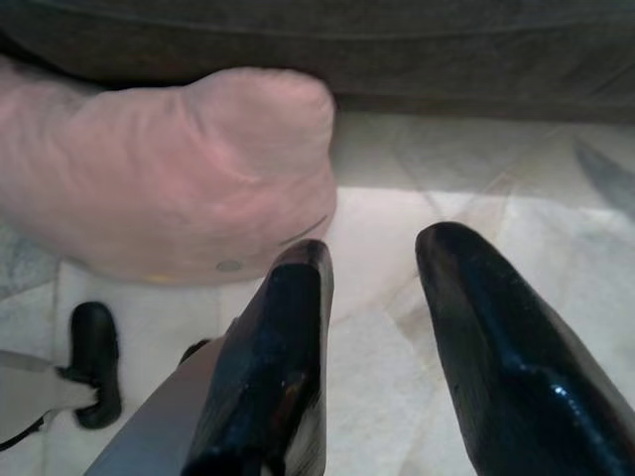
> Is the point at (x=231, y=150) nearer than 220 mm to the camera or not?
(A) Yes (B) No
B
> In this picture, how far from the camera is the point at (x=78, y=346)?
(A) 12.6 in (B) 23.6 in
B
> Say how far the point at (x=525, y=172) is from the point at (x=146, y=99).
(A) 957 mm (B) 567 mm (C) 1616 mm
B
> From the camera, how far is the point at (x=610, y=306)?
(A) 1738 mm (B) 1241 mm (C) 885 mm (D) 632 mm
D
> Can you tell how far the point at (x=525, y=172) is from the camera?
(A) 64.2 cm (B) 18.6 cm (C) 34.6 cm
A
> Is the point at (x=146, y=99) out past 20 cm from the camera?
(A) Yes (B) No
A
